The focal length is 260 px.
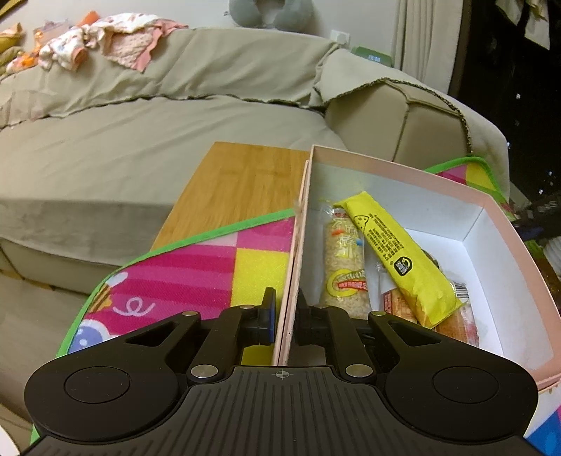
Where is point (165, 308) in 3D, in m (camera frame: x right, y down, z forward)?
(-0.073, 0.049, 0.149)

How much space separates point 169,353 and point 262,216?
0.185 metres

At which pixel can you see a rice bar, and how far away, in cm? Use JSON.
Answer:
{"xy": [344, 267], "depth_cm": 17.1}

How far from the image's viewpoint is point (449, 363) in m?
0.056

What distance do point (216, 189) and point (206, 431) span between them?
0.262m

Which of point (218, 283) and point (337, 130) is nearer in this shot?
point (218, 283)

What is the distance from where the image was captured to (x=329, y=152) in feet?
0.695

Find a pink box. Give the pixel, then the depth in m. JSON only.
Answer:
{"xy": [491, 207], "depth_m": 0.199}

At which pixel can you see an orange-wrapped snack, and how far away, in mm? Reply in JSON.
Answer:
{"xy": [456, 326], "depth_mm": 144}

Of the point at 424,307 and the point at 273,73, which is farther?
the point at 273,73

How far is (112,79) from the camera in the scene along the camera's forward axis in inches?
28.69

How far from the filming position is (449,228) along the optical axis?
0.768 feet

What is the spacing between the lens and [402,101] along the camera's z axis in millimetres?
346

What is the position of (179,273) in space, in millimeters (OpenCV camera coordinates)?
(-72, 29, 175)

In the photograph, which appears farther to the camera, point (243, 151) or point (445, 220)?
point (243, 151)

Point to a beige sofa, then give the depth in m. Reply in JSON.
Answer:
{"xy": [140, 116], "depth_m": 0.617}

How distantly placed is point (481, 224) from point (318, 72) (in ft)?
2.511

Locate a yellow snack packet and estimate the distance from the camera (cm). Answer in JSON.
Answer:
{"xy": [396, 253], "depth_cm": 17.8}

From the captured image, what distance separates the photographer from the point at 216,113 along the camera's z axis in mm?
652

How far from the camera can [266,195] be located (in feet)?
0.922

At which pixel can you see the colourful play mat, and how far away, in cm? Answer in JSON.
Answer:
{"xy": [196, 260], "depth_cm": 18.8}

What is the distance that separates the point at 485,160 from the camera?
37.6cm

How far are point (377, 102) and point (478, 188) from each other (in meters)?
0.251
